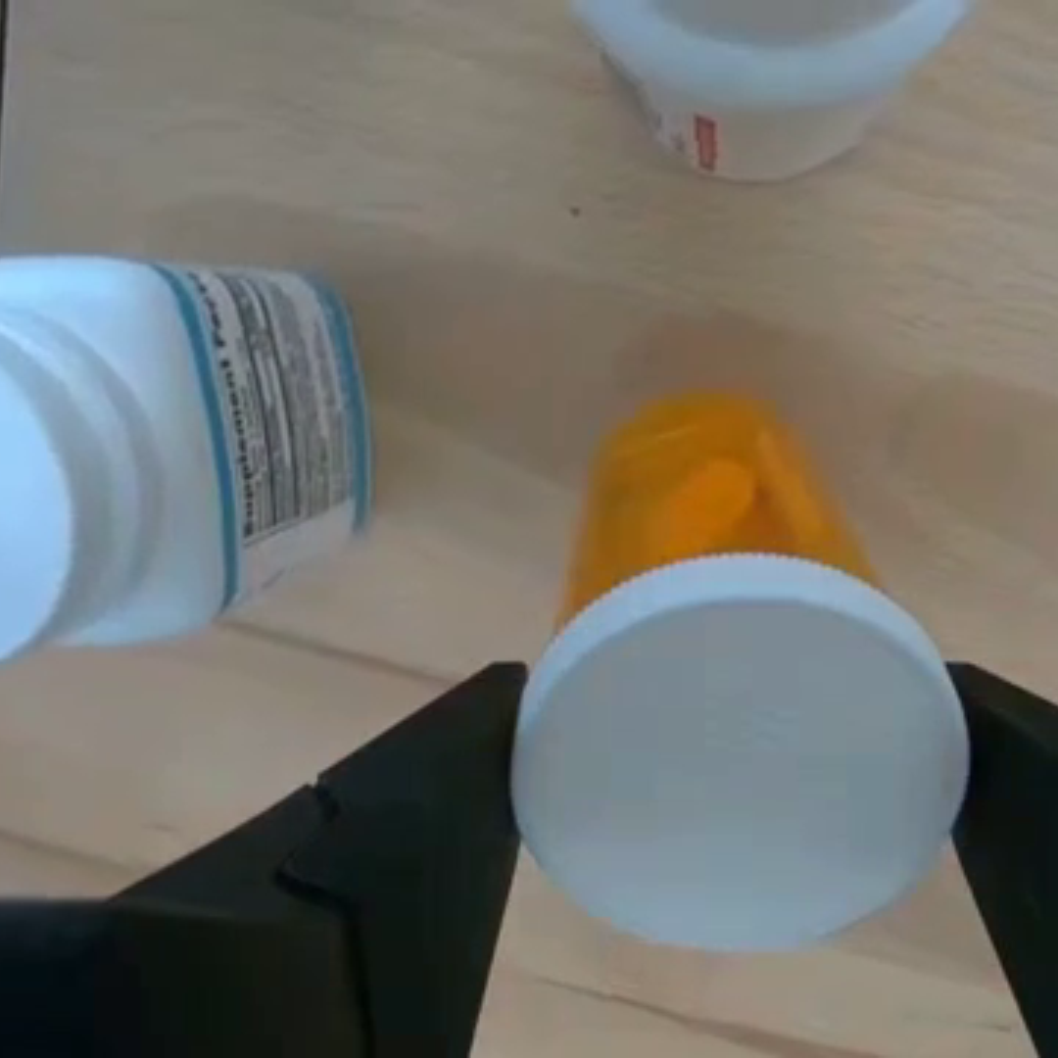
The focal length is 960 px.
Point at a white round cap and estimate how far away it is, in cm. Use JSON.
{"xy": [747, 753], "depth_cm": 9.0}
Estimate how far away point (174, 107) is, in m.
0.166
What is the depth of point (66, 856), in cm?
38.2
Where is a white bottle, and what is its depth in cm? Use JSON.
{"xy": [48, 442], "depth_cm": 9.5}
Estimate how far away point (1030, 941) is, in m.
0.084
